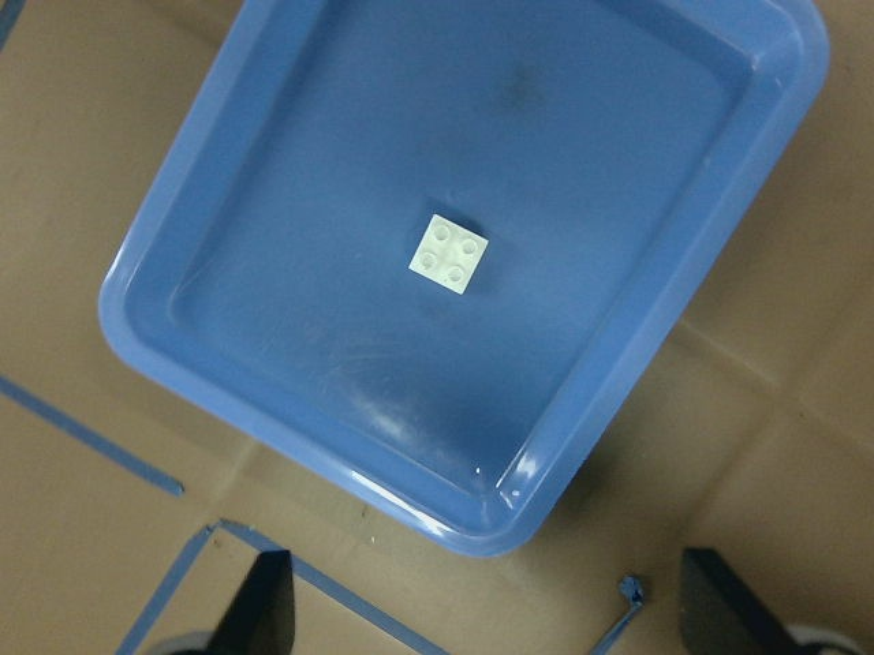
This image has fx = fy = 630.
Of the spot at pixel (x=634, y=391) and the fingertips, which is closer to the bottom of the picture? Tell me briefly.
The fingertips are nearer the bottom of the picture than the spot at pixel (x=634, y=391).
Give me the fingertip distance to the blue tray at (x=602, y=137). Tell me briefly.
The gap is 10.1 inches.
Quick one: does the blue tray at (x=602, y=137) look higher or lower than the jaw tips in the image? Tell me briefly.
In the image, the blue tray at (x=602, y=137) appears higher than the jaw tips.
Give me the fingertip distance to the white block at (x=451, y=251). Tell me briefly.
The gap is 7.9 inches.
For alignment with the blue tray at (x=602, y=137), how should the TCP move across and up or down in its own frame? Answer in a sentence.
It's 2.9 inches to the right and 5.5 inches up in the gripper's frame.
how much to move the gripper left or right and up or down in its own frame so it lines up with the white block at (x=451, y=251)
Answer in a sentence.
It's 0.3 inches to the left and 3.1 inches up in the gripper's frame.
